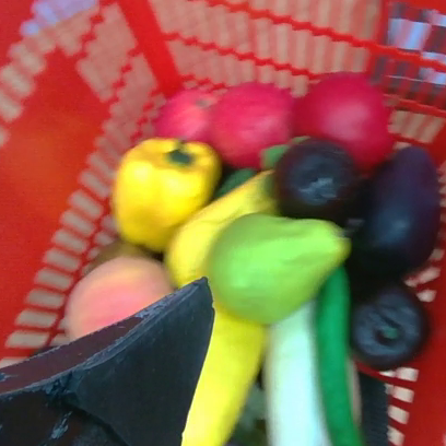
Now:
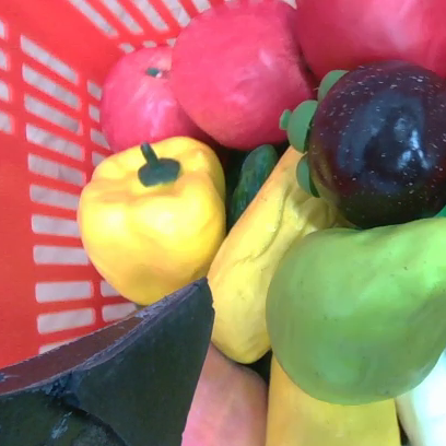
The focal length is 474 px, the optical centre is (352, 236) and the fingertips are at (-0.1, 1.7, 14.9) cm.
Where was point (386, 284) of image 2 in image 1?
[281, 242]
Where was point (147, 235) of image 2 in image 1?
[156, 189]
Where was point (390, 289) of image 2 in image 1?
[282, 245]
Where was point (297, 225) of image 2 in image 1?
[249, 212]
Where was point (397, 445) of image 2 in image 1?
[256, 360]
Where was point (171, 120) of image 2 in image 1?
[199, 133]
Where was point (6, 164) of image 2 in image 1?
[88, 118]
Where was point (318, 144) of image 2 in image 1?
[278, 167]
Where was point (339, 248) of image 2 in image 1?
[266, 221]
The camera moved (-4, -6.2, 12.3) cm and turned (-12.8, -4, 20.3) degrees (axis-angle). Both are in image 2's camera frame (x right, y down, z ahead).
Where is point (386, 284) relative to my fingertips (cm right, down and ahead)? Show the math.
Match in image 1: (281, 242)
Lens distortion: small
With the camera's turn undone = (281, 242) rotated by (12.8, 4, -20.3) degrees = (301, 156)
Shift in y = 156 - 284 = -128 px
Pixels from centre = 156 - 236 = -80 px
Depth = (focal length * move down - pixels from centre * move ahead) / shift = (474 * (-6.2) - (-80) * 12.3) / (-128) = (-2938.8 - (-984)) / (-128) = -1954.8 / (-128) = 15.3 cm
Right of the camera = (x - centre x) * depth / focal length = (386 - 352) * 15.3 / 474 = 1.1 cm
Down from the camera = (y - centre y) * depth / focal length = (284 - 236) * 15.3 / 474 = 1.5 cm
Offset = (right, down, depth) - fingertips = (1.1, 1.5, 15.3) - (-0.1, 1.7, 14.9) = (1.2, -0.2, 0.4) cm
If I closed now, would that point be between the fingertips? yes
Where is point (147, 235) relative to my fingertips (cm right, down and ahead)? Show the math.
Match in image 1: (156, 189)
Lens distortion: small
With the camera's turn undone = (156, 189) rotated by (12.8, 4, -20.3) degrees = (165, 150)
Shift in y = 150 - 235 = -85 px
Pixels from centre = 150 - 236 = -86 px
Depth = (focal length * move down - pixels from centre * move ahead) / shift = (474 * (-6.2) - (-86) * 12.3) / (-85) = (-2938.8 - (-1057.8)) / (-85) = -1881 / (-85) = 22.1 cm
Right of the camera = (x - centre x) * depth / focal length = (147 - 352) * 22.1 / 474 = -9.6 cm
Down from the camera = (y - centre y) * depth / focal length = (235 - 236) * 22.1 / 474 = 0.0 cm
Offset = (right, down, depth) - fingertips = (-9.6, 0.0, 22.1) - (-0.1, 1.7, 14.9) = (-9.5, -1.7, 7.2) cm
If I closed now, would that point be between the fingertips? no
